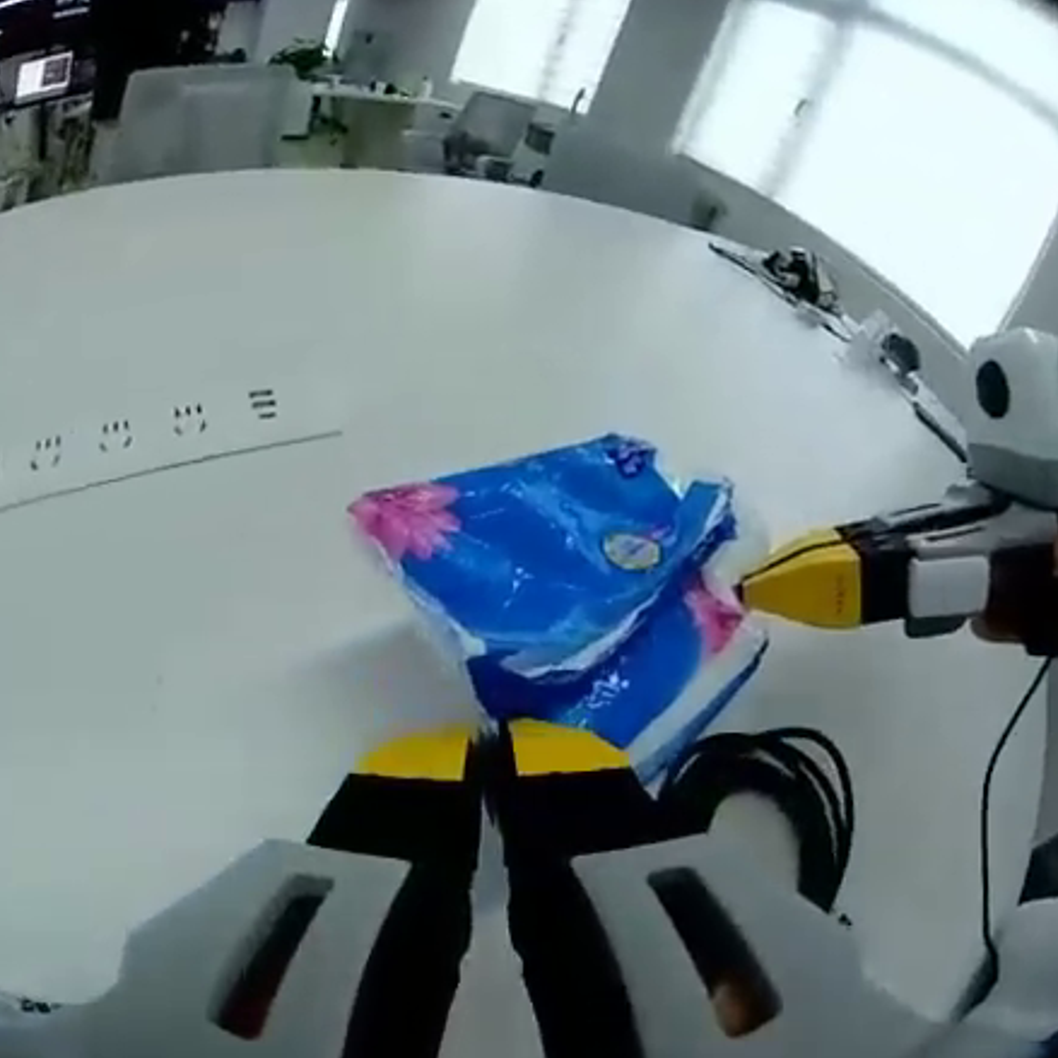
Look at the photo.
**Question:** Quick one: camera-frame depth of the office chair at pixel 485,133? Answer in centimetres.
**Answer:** 223.1 cm

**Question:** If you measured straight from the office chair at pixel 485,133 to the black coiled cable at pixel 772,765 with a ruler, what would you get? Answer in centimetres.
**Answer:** 292.0 cm

